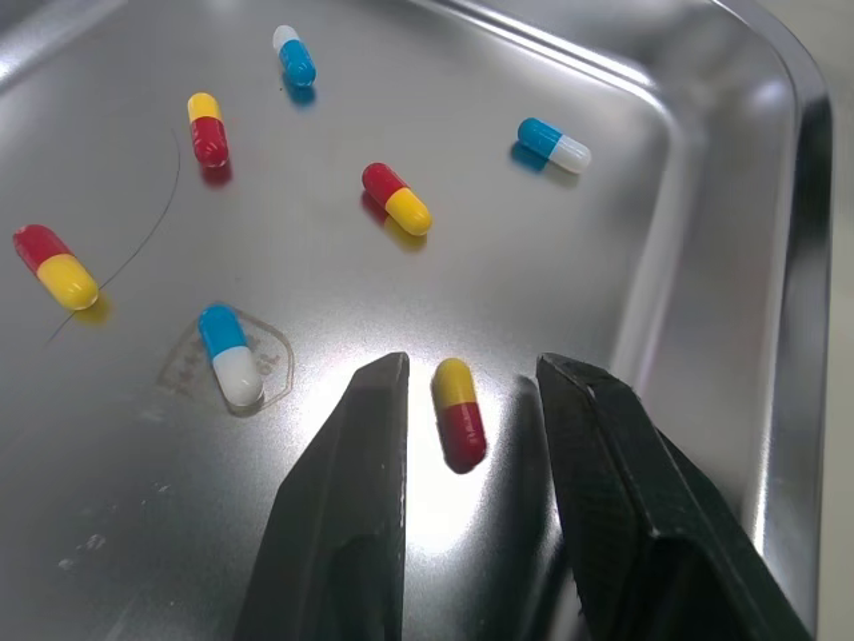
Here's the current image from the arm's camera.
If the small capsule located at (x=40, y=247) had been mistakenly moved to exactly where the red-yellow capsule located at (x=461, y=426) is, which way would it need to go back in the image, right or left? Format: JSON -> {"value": "left"}
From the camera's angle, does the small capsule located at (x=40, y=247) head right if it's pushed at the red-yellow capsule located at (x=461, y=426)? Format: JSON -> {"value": "yes"}
